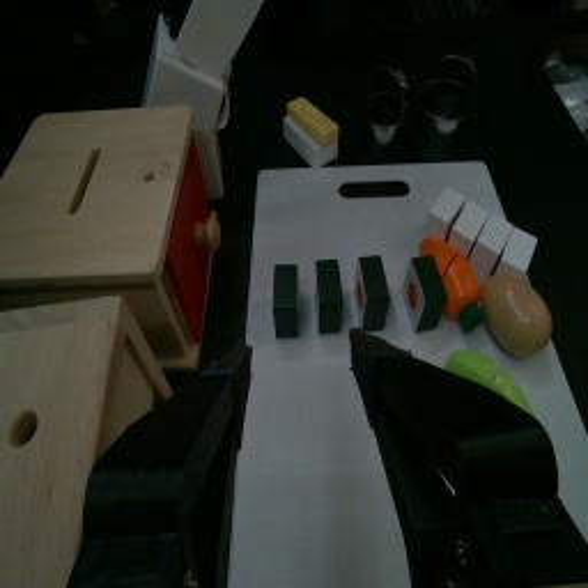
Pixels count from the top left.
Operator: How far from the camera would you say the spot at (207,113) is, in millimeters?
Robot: The spot at (207,113) sits about 361 millimeters away.
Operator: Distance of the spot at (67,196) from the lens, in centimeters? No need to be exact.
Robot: Estimated at 27 centimeters.
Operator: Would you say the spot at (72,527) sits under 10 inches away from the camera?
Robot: Yes.
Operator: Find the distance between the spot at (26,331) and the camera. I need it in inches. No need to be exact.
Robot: That's 7 inches.
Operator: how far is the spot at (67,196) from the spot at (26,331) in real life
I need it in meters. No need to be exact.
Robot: It's about 0.11 meters.
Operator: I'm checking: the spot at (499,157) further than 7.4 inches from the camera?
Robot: Yes.
